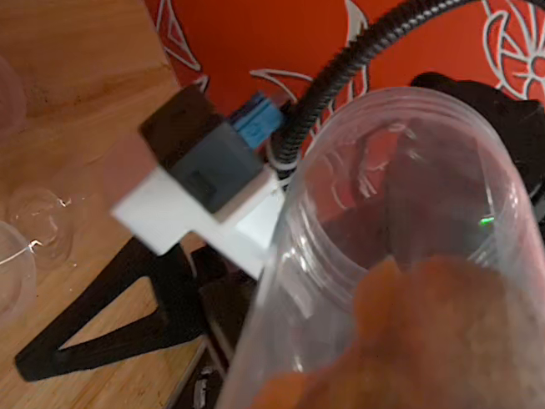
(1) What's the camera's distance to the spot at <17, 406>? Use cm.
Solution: 42.0 cm
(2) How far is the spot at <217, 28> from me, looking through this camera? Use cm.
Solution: 79.8 cm
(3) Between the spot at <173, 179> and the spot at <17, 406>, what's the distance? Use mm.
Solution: 282 mm
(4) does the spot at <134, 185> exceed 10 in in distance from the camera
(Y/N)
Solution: N
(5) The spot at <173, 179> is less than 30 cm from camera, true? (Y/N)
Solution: Y
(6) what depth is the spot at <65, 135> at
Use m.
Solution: 0.530 m
